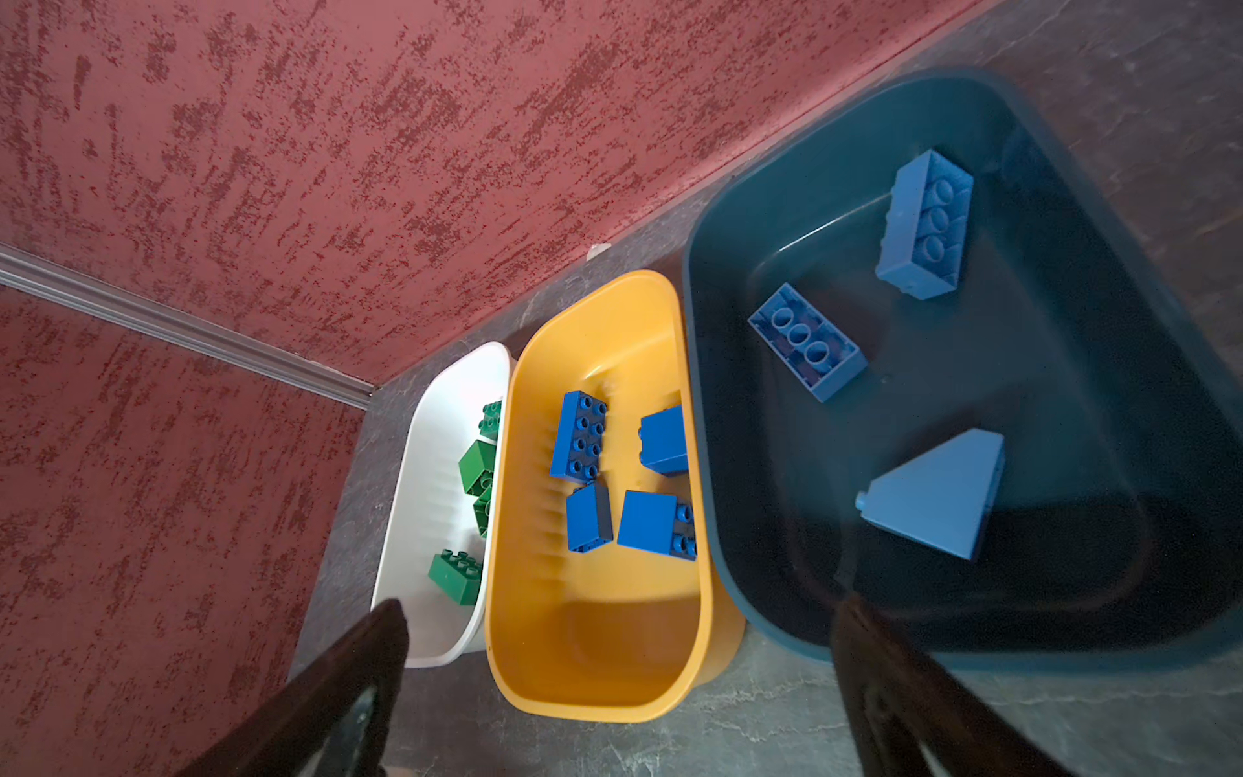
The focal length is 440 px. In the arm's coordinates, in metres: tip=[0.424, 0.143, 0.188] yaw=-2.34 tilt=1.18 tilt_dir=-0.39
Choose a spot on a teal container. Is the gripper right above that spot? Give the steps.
Teal container: at (1063, 354)
Where the gripper would land: (800, 643)
Offset right in the image ≈ 0.115 m
Offset up in the image ≈ 0.099 m
Image right, in the arm's axes = (cos(yaw), sin(yaw)) = (cos(-2.34), sin(-2.34)) = (-0.696, -0.718)
Image up, in the arm's axes = (-sin(yaw), cos(yaw)) = (0.718, -0.696)
Move = offset right × image right + offset up × image up = 0.115 × (-0.696, -0.718) + 0.099 × (0.718, -0.696) = (-0.009, -0.151) m
Target = tip + move = (0.424, 0.143) + (-0.009, -0.151) = (0.415, -0.008) m
Length of the move = √((-0.009)² + (-0.151)²) = 0.151 m
Lined up (within 0.02 m)? 0.151 ≥ 0.02, so no
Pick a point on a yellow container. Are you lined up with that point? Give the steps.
Yellow container: at (615, 627)
Where the gripper would land: (800, 643)
Offset right in the image ≈ -0.143 m
Offset up in the image ≈ 0.016 m
Image right, in the arm's axes = (cos(yaw), sin(yaw)) = (cos(-2.34), sin(-2.34)) = (-0.696, -0.718)
Image up, in the arm's axes = (-sin(yaw), cos(yaw)) = (0.718, -0.696)
Move = offset right × image right + offset up × image up = -0.143 × (-0.696, -0.718) + 0.016 × (0.718, -0.696) = (0.111, 0.092) m
Target = tip + move = (0.424, 0.143) + (0.111, 0.092) = (0.535, 0.235) m
Length of the move = √(0.111² + 0.092²) = 0.144 m
Lined up (within 0.02 m)? 0.144 ≥ 0.02, so no
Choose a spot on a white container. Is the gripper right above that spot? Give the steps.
White container: at (434, 524)
Where the gripper would land: (800, 643)
Offset right in the image ≈ -0.353 m
Offset up in the image ≈ 0.110 m
Image right, in the arm's axes = (cos(yaw), sin(yaw)) = (cos(-2.34), sin(-2.34)) = (-0.696, -0.718)
Image up, in the arm's axes = (-sin(yaw), cos(yaw)) = (0.718, -0.696)
Move = offset right × image right + offset up × image up = -0.353 × (-0.696, -0.718) + 0.110 × (0.718, -0.696) = (0.325, 0.177) m
Target = tip + move = (0.424, 0.143) + (0.325, 0.177) = (0.749, 0.320) m
Length of the move = √(0.325² + 0.177²) = 0.370 m
Lined up (within 0.02 m)? 0.370 ≥ 0.02, so no
